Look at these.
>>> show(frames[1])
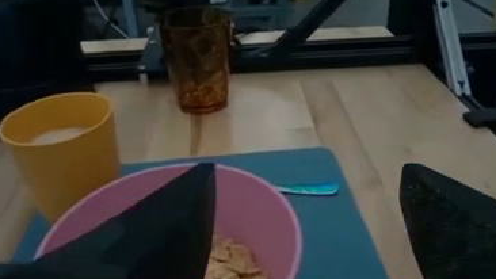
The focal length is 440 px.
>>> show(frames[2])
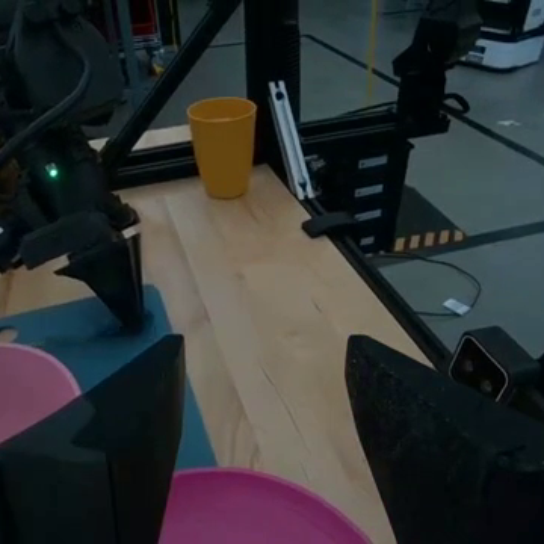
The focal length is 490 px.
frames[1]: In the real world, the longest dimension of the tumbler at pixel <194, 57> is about 14.4 cm.
